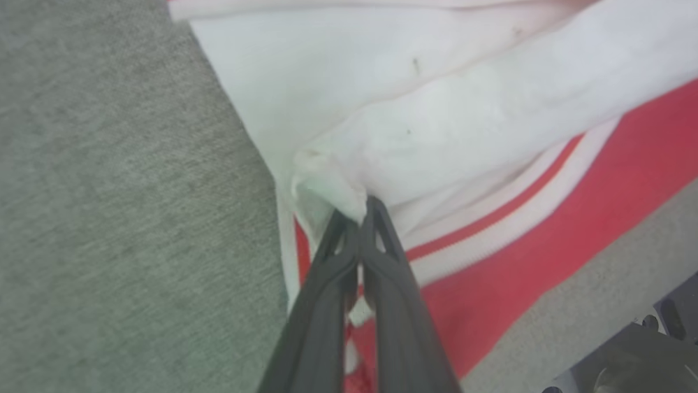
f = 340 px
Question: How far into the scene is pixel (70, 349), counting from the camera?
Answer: 10.1 cm.

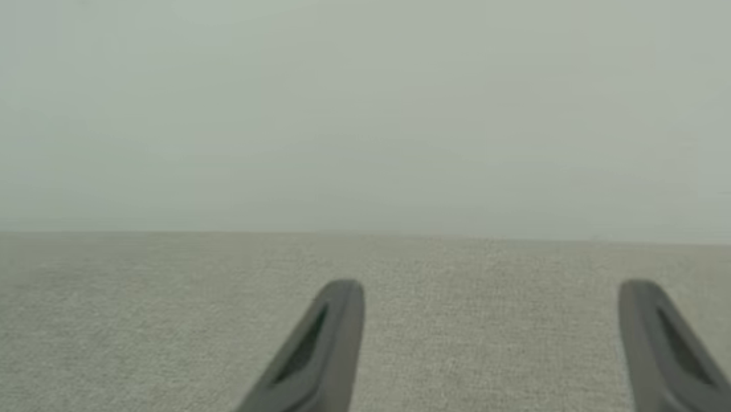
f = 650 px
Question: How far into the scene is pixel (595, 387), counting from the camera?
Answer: 28.4 cm.

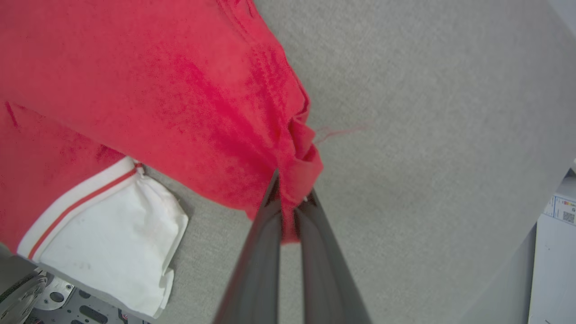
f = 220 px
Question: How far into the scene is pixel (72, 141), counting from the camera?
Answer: 15.7 cm.

